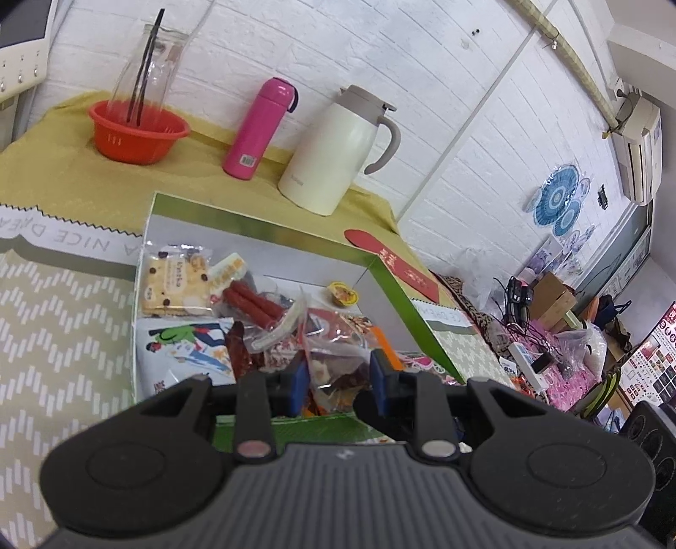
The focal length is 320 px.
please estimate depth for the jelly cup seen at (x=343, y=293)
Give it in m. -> It's 0.389 meters away.
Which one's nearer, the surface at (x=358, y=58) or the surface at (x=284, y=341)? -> The closer one is the surface at (x=284, y=341).
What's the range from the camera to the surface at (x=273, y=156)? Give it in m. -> Roughly 0.605 meters.
